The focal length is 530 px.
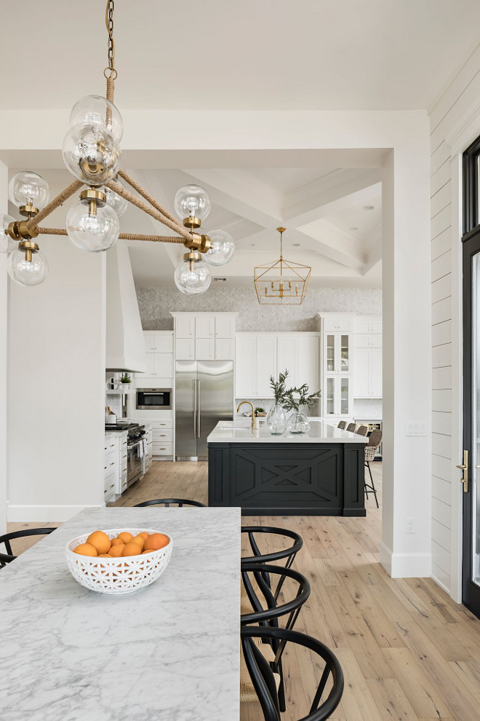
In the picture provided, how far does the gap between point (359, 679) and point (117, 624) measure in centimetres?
148

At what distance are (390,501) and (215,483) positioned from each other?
1.95m

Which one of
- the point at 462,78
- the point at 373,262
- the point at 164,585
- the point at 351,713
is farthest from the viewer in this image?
the point at 373,262

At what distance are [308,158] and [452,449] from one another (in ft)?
7.39

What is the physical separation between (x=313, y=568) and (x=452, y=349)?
1.80 metres

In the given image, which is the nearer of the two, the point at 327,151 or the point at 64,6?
the point at 64,6

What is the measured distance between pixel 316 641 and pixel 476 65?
3059 millimetres

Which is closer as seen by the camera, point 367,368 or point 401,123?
point 401,123

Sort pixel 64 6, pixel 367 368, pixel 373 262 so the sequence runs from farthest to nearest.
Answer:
1. pixel 367 368
2. pixel 373 262
3. pixel 64 6

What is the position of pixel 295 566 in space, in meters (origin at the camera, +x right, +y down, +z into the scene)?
(0.40, 1.47, 3.80)

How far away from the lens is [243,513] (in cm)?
527

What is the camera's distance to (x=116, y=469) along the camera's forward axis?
19.7 ft

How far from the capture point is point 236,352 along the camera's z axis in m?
9.40

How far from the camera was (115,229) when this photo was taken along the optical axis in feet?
5.41

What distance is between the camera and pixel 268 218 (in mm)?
6133

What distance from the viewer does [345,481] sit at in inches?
207

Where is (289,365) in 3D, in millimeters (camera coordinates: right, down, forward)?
(884, 84, 9438)

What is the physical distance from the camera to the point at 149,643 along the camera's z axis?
1264 mm

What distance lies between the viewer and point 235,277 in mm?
8828

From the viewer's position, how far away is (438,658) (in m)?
2.52

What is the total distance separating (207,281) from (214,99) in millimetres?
1872

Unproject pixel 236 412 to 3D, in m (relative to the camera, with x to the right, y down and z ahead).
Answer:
(-0.07, 0.90, 9.26)

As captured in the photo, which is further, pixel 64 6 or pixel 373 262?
pixel 373 262
